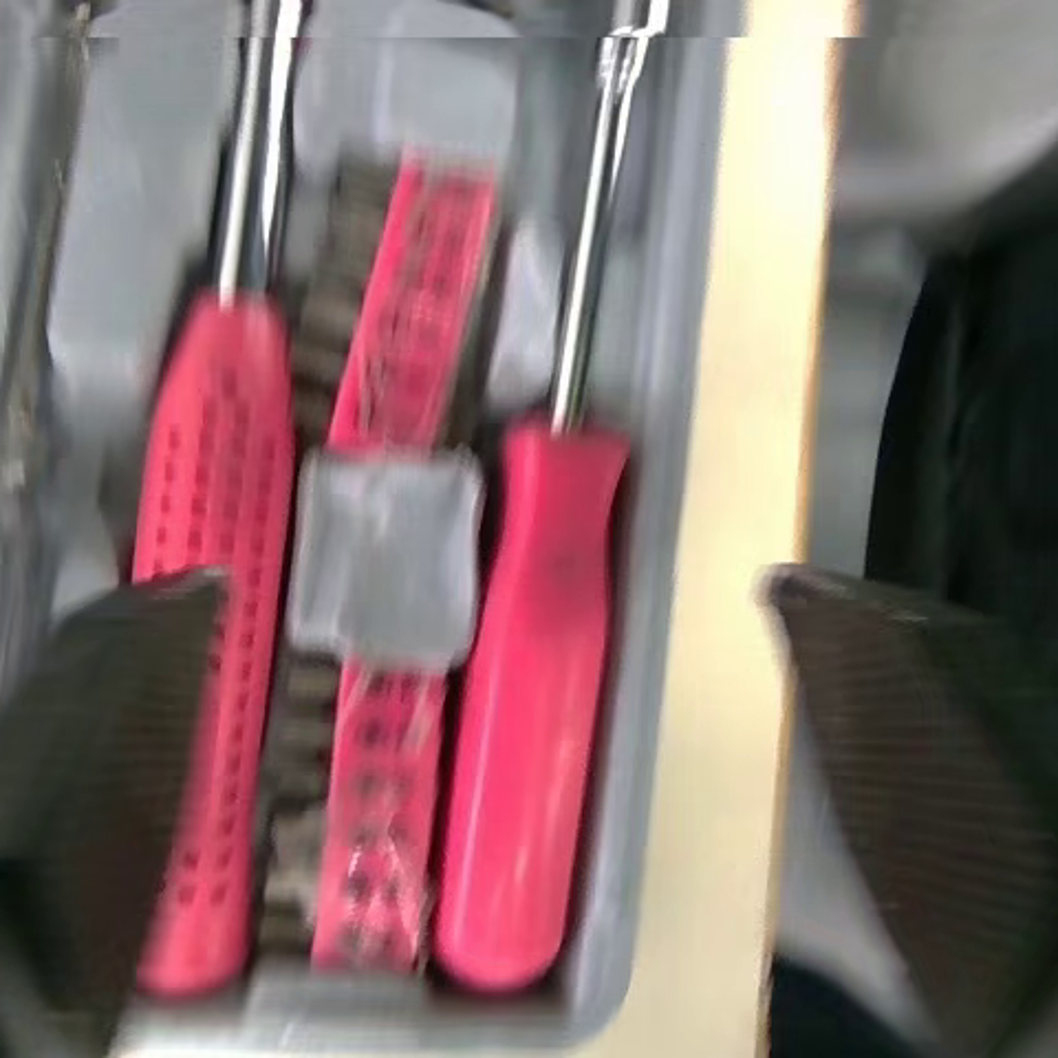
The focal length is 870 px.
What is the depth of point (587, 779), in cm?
13.8
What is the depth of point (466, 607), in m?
0.133
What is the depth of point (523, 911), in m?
0.128
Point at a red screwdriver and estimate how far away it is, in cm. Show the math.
Position in the image: (530, 710)
Opposite edges: (505, 486), (611, 502)
Size in pixels = sqrt((611 - 505)**2 + (502 - 486)**2) = 107 px
Physical size ~ 1.7 cm
Distance from the camera = focal length * physical size / size in pixels = 870 * 1.7 / 107 = 13.8 cm
